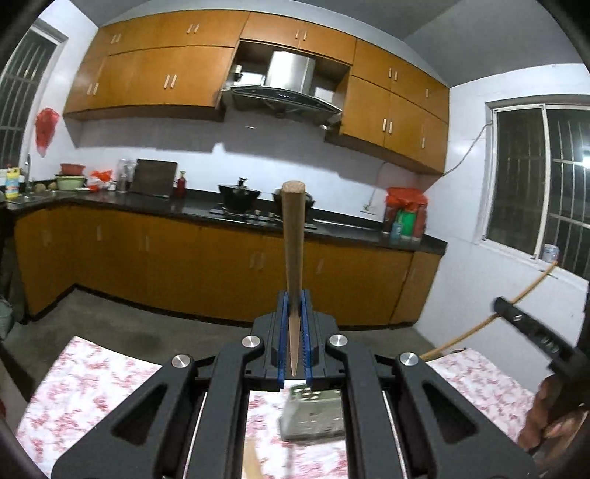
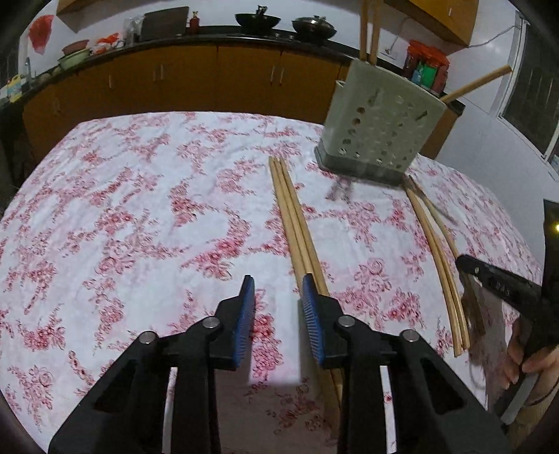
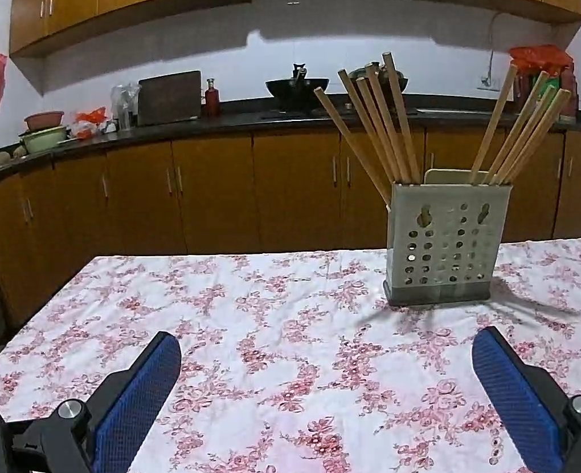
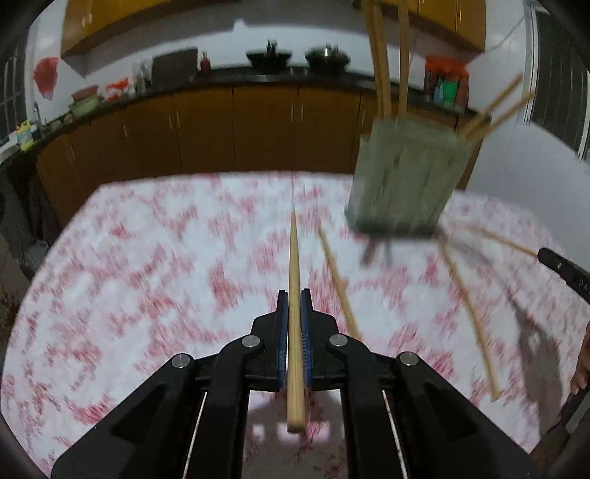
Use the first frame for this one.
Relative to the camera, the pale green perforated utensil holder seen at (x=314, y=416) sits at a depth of 0.25 meters.
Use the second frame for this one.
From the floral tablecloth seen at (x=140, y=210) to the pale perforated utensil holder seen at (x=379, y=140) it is 0.27 meters.
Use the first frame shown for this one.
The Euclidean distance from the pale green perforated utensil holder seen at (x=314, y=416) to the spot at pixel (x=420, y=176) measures 2.45 meters.
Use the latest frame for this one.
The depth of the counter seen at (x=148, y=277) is 0.20 meters.
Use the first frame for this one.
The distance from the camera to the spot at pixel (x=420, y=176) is 2.10 meters.
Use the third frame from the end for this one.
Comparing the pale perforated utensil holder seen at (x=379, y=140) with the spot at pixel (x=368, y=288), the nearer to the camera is the spot at pixel (x=368, y=288).
